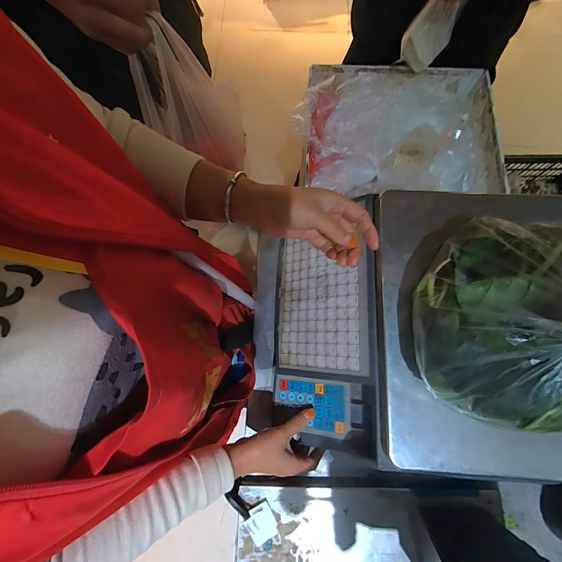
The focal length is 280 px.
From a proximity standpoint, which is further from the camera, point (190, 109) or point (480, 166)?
point (480, 166)

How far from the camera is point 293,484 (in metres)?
0.443

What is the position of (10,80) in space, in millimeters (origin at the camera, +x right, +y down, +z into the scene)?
(-131, -97, 135)

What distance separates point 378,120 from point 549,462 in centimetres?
61.9

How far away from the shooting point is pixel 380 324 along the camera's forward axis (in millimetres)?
346

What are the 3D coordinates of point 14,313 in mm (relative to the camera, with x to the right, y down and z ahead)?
(-128, 16, 134)

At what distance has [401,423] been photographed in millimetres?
310

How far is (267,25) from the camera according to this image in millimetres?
1941

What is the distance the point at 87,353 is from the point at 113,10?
0.347 m

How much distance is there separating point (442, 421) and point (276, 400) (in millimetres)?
233

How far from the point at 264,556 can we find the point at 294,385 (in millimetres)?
256

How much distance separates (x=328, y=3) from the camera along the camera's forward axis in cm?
195.1

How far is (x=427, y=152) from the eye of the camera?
57.6 centimetres

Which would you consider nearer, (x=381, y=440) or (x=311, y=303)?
(x=381, y=440)

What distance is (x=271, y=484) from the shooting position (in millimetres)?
444

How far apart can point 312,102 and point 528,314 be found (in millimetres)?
560

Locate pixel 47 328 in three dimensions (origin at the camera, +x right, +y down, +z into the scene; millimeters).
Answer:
(-120, 24, 142)

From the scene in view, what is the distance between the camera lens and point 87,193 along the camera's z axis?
0.156m

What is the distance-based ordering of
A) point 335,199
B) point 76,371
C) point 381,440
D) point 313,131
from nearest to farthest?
1. point 76,371
2. point 335,199
3. point 381,440
4. point 313,131

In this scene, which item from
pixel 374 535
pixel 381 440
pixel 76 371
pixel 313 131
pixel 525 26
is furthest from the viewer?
pixel 525 26

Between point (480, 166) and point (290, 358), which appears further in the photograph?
point (480, 166)

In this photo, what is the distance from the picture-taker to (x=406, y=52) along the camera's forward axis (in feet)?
1.935

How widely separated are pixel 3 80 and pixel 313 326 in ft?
1.235
